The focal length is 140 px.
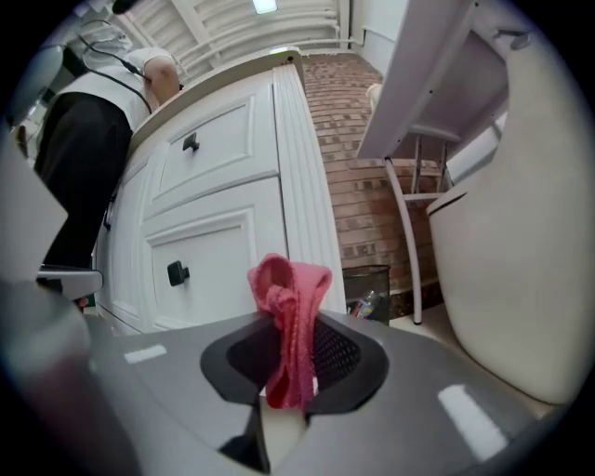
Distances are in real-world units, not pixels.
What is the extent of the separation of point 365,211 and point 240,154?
59.0cm

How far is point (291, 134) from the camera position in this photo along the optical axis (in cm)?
15.6

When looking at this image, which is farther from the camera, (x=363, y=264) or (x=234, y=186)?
(x=363, y=264)

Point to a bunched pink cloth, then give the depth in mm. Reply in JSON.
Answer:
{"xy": [287, 315], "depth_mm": 75}

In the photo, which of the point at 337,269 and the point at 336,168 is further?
the point at 336,168

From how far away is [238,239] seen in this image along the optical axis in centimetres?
15.0

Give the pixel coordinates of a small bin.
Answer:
(371, 284)

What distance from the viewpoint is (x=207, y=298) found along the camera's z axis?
0.149 meters

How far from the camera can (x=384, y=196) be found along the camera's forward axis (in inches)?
23.82

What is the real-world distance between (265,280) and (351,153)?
798mm

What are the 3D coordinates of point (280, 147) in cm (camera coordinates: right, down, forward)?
(-2.3, -11.2, 15.5)

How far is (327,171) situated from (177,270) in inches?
27.55

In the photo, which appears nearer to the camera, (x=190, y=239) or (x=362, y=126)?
(x=190, y=239)

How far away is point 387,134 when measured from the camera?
15.37 inches

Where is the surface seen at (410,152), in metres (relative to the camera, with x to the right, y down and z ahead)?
(0.493, -0.376, 0.466)

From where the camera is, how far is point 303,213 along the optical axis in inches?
5.54

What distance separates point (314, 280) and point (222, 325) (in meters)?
0.061

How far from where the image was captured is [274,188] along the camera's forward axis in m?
0.149

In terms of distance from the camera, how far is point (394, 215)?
0.588 metres
